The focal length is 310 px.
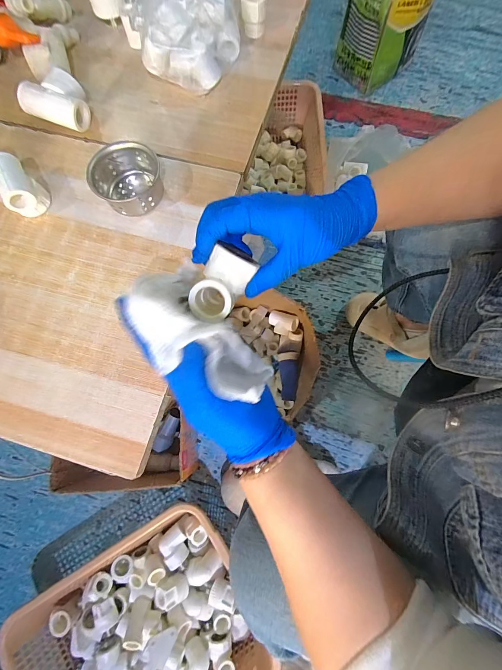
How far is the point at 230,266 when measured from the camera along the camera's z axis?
9.29 inches

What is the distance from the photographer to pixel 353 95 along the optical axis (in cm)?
97.8

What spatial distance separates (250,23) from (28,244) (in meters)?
0.41

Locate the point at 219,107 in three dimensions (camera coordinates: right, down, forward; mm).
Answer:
(-40, -291, 391)

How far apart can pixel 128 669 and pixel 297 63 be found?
169.7 cm

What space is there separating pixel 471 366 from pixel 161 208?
13.25 inches

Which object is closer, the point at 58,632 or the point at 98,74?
the point at 98,74

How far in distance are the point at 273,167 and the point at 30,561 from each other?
1146mm

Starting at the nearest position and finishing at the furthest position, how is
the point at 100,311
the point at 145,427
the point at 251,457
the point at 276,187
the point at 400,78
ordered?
the point at 251,457 < the point at 145,427 < the point at 100,311 < the point at 276,187 < the point at 400,78

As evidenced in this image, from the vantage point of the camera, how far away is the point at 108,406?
0.969 feet

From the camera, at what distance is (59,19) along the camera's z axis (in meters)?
0.45

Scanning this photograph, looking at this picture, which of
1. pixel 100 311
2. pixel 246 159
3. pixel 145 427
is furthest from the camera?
pixel 246 159

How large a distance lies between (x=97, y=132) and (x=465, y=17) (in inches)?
55.39

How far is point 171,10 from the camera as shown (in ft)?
1.14

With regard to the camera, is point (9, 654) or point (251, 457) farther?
point (9, 654)

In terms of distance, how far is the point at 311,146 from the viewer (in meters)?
0.90

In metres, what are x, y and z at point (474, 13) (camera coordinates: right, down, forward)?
(0.768, -1.103, 1.049)

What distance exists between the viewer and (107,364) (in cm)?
30.6

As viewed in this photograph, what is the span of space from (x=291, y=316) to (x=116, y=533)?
638mm

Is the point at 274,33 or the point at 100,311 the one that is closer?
the point at 100,311

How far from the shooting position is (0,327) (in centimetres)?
32.1

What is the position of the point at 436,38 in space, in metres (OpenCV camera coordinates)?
(0.619, -0.990, 1.021)

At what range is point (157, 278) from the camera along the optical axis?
251mm
